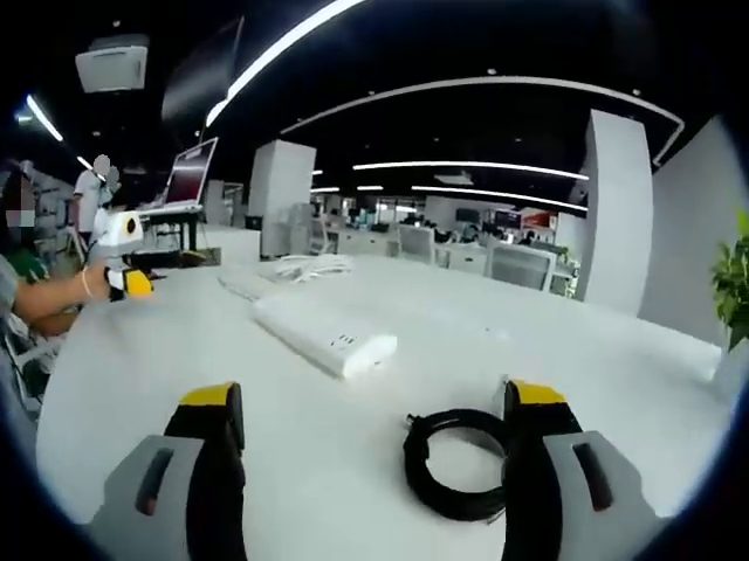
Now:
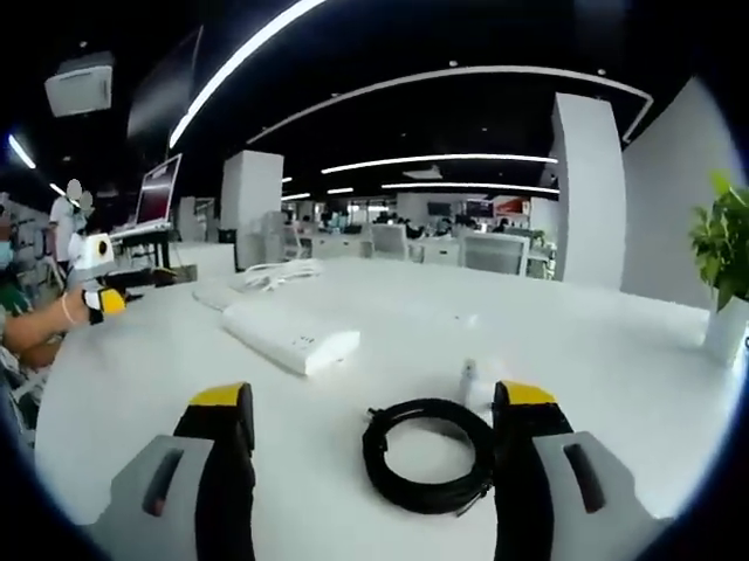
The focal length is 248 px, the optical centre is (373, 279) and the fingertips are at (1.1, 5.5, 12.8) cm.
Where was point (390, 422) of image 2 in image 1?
[429, 430]
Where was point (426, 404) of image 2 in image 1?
[463, 415]
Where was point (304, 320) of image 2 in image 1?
[339, 319]
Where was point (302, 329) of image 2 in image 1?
[339, 327]
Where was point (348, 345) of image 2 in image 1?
[384, 349]
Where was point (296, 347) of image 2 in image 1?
[335, 347]
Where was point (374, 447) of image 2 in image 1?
[415, 455]
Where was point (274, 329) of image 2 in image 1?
[308, 325]
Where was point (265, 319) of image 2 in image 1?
[298, 314]
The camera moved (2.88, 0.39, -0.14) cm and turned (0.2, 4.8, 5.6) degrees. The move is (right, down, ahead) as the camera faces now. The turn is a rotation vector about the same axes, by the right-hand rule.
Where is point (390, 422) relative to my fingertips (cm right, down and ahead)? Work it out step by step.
Same point in image 1: (429, 430)
Lens distortion: too large to triangulate
Depth by eye ≈ 15.7 cm
Right of the camera ≈ 1.2 cm
Down from the camera ≈ 10.3 cm
From the fingertips = (right, down, depth) − fingertips = (1.2, 10.3, 15.7) − (1.1, 5.5, 12.8) = (0.1, 4.8, 2.9) cm
Between the fingers? no
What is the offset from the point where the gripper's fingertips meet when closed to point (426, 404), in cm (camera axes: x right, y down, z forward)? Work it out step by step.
Same point in image 1: (463, 415)
Lens distortion: too large to triangulate
Depth by eye ≈ 16.9 cm
Right of the camera ≈ 4.1 cm
Down from the camera ≈ 9.6 cm
From the fingertips = (right, down, depth) − fingertips = (4.1, 9.6, 16.9) − (1.1, 5.5, 12.8) = (3.0, 4.1, 4.1) cm
Between the fingers? no
